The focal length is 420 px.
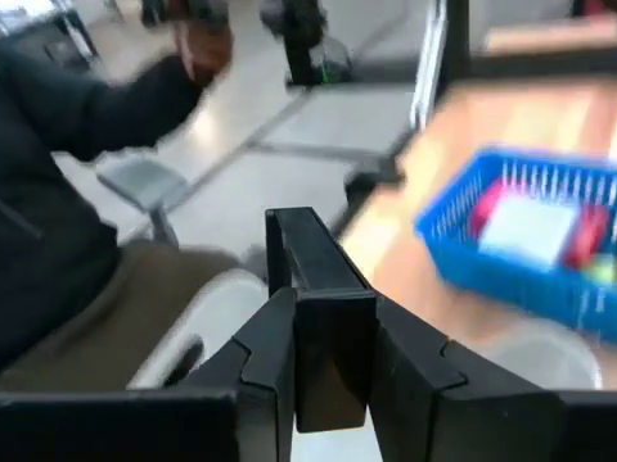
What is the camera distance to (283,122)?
2.748 meters

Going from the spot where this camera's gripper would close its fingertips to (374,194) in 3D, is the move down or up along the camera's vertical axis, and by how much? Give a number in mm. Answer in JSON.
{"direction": "up", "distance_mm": 55}

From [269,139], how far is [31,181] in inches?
83.28

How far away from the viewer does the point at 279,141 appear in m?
2.530

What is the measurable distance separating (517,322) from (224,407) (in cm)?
27.9

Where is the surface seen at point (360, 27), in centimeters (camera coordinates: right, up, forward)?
(42.5, 168.7, 345.3)

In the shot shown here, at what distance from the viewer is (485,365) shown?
0.215ft

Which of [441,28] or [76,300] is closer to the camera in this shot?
[441,28]

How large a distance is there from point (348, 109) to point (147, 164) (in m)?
2.029

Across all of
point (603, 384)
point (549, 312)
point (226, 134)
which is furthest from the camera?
point (226, 134)

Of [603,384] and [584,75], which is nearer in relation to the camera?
[603,384]

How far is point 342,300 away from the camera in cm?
8.1

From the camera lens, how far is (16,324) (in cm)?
53.6

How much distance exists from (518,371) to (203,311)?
163 mm

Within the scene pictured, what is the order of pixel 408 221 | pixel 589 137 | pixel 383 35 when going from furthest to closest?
pixel 383 35, pixel 589 137, pixel 408 221

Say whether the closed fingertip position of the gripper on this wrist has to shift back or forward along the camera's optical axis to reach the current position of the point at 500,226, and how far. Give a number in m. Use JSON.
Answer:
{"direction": "forward", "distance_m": 0.156}

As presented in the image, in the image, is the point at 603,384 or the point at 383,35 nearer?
the point at 603,384

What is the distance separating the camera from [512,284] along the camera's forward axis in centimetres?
25.6

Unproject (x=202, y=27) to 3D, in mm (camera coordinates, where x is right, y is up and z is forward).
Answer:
(-115, 220, 440)

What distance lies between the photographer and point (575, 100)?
1.502 ft

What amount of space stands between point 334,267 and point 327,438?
181mm

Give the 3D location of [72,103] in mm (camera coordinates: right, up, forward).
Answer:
(-336, 182, 568)

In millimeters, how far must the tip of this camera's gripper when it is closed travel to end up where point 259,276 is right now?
189

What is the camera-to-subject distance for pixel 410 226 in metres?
0.369

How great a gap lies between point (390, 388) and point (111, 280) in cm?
66.8

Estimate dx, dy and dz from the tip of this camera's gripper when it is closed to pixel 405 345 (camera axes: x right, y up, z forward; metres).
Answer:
(0.012, -0.001, -0.038)

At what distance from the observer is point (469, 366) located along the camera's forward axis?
0.065m
